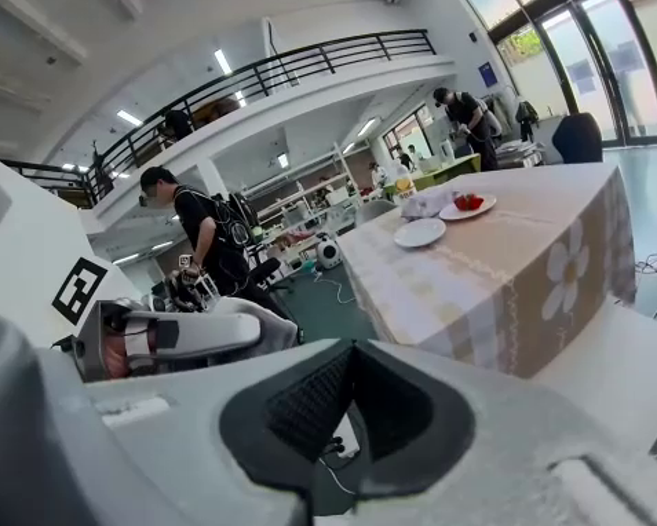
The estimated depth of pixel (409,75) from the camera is 9.3 feet.
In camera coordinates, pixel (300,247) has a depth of 12.0 feet.
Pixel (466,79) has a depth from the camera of 9.1 feet.
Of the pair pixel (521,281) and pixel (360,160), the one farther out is pixel (360,160).
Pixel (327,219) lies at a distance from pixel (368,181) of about 7.3 feet.
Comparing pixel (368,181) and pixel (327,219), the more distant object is pixel (368,181).
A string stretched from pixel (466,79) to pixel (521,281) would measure 17.3 feet.
